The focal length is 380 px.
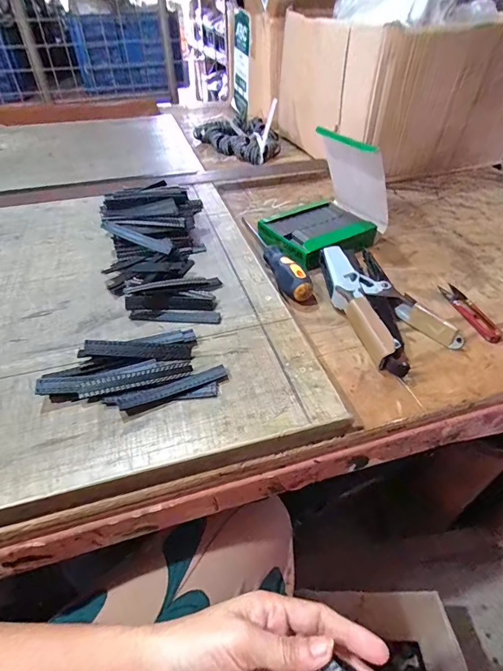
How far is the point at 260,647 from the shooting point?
234 mm

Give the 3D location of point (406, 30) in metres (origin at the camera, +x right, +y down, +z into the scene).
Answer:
(0.220, -0.433, 0.545)

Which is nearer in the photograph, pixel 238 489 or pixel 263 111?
pixel 238 489

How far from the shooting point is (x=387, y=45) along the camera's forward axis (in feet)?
1.834

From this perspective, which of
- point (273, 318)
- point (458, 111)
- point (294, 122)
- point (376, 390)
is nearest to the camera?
point (376, 390)

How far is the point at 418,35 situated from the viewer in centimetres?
55.2

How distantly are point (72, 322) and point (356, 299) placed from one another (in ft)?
0.971

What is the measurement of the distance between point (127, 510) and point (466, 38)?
759 mm

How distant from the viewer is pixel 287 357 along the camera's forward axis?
1.152 feet

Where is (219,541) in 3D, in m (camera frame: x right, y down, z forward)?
(-0.031, 0.200, 0.373)

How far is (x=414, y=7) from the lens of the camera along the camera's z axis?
22.79 inches

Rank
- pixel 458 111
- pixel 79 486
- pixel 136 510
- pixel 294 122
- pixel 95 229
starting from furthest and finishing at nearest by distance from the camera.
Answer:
pixel 294 122 → pixel 458 111 → pixel 95 229 → pixel 136 510 → pixel 79 486

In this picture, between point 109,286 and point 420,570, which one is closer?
point 109,286

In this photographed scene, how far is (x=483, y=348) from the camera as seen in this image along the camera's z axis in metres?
0.391

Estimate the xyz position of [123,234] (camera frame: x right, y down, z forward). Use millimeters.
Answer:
(-159, -126, 479)

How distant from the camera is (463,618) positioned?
2.853 feet

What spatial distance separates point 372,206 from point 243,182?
0.273 m

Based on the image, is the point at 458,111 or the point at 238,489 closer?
the point at 238,489

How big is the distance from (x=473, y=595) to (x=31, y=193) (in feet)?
4.101

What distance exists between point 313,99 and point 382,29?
7.94 inches

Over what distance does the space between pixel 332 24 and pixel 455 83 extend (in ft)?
0.716

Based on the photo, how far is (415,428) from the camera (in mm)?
341

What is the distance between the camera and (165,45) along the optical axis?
1.709m
